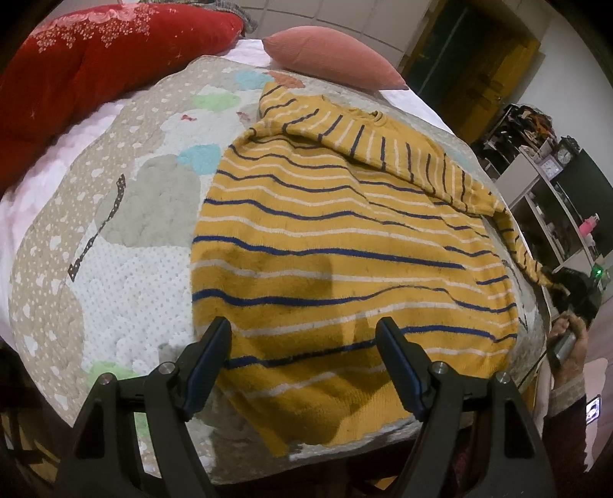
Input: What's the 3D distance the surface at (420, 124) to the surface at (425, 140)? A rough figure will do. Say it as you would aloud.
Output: twenty-one centimetres
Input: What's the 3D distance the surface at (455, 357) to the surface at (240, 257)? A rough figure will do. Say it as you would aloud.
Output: twenty centimetres
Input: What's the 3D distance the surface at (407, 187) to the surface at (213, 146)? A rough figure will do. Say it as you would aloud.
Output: twenty-five centimetres
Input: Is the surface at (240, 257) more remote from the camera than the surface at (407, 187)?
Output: no
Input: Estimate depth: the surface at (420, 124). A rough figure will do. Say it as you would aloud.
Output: fifty-four centimetres
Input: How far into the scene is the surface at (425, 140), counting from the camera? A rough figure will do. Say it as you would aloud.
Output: forty centimetres
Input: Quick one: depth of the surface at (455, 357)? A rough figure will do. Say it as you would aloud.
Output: seventeen centimetres
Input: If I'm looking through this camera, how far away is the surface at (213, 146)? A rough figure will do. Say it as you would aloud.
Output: twenty-four centimetres
